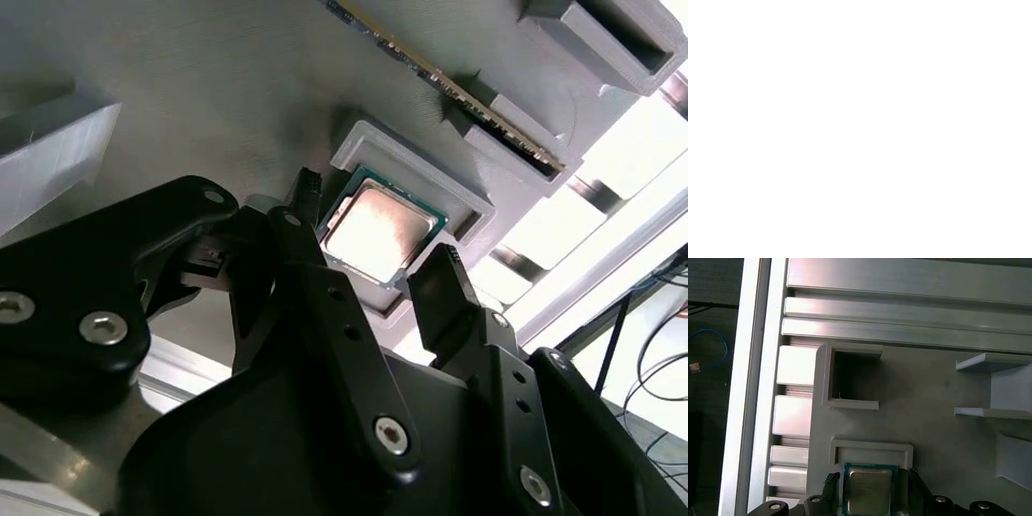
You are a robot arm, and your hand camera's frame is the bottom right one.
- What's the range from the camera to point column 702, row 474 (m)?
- 1.000m from the camera.
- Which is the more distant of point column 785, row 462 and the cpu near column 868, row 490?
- My answer is point column 785, row 462.
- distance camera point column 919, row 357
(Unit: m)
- The depth is 0.169m.
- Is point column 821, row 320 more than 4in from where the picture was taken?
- Yes
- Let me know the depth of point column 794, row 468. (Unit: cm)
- About 17.2cm.
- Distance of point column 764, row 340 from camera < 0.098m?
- No
